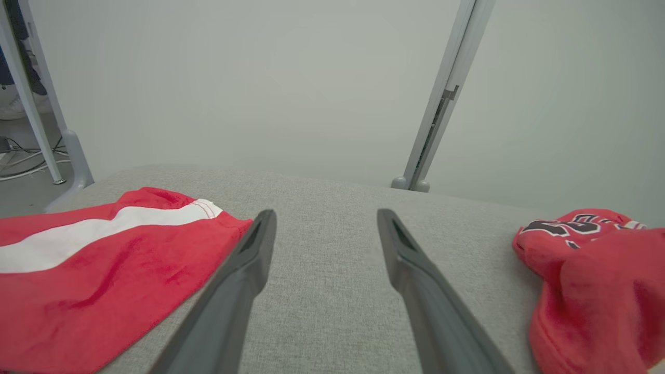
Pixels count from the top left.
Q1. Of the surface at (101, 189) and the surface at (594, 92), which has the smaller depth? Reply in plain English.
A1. The surface at (101, 189) is closer.

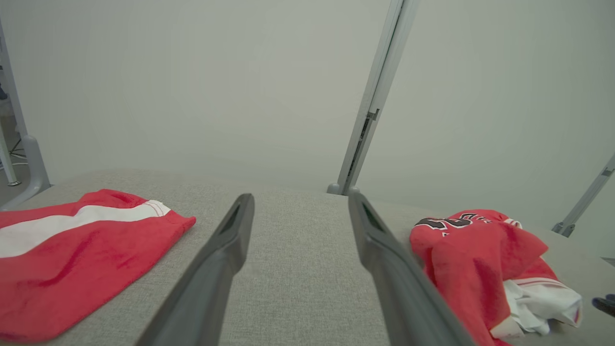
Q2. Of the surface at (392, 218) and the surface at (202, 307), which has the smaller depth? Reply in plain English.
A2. The surface at (202, 307) is closer.

